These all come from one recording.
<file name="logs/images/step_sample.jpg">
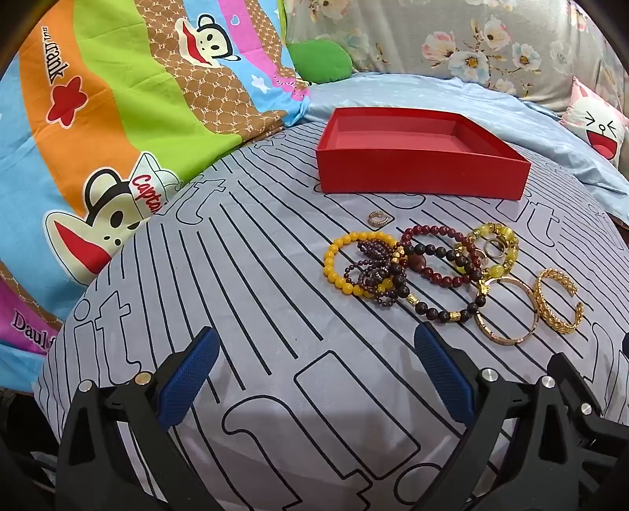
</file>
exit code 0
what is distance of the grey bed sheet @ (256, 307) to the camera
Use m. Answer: 0.161
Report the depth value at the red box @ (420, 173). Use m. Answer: 0.210
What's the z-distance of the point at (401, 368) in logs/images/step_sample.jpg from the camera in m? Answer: 0.116
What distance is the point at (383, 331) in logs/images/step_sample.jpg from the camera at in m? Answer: 0.135
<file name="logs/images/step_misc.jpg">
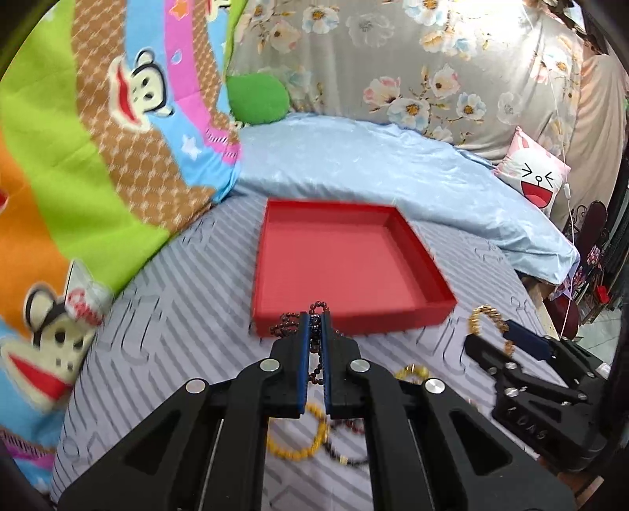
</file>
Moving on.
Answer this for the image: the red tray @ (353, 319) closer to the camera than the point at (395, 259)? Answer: yes
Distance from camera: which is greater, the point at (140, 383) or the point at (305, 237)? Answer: point at (305, 237)
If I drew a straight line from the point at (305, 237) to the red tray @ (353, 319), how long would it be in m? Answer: 0.196
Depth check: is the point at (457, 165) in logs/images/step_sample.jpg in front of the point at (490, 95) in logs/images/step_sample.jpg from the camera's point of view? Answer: yes
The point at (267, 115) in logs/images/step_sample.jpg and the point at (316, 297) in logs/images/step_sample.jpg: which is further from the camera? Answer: point at (267, 115) in logs/images/step_sample.jpg
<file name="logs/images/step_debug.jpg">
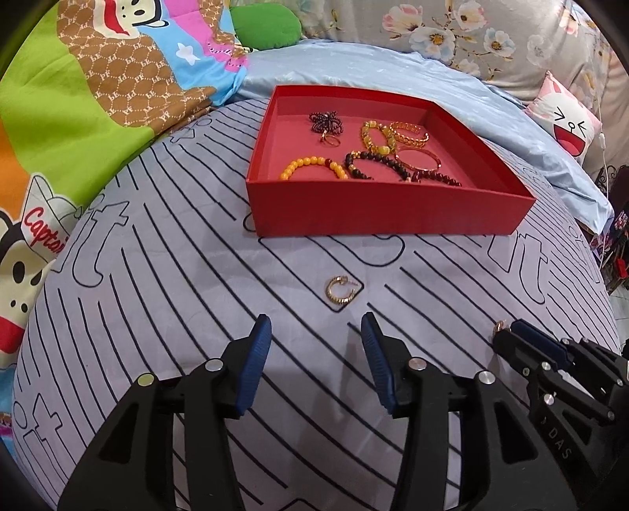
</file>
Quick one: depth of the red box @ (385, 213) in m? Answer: 0.152
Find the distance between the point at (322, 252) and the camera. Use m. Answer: 0.162
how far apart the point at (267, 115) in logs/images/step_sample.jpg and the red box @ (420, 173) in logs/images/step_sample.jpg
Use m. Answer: 0.356
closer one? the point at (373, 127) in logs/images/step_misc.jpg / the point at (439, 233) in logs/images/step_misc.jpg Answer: point at (439, 233) in logs/images/step_misc.jpg
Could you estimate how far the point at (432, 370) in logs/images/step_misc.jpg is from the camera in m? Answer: 0.237
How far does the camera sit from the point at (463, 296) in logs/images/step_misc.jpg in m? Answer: 0.332
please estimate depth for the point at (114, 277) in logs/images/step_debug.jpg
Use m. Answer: 0.138
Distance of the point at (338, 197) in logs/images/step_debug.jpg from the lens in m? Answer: 0.140
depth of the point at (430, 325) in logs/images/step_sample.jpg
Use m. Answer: 0.103
